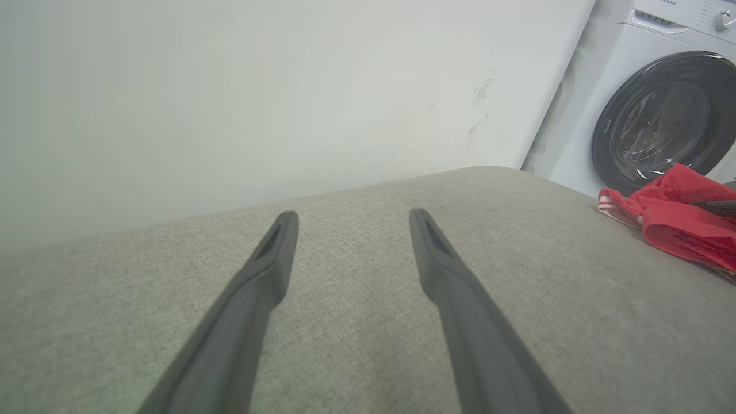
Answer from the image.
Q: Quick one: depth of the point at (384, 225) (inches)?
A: 9.2
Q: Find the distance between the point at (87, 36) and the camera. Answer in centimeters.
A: 24.5
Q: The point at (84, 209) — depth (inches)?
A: 11.4
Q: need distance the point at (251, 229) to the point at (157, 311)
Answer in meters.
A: 0.083
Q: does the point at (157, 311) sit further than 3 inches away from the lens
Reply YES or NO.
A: YES.
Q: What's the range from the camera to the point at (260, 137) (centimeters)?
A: 38.3
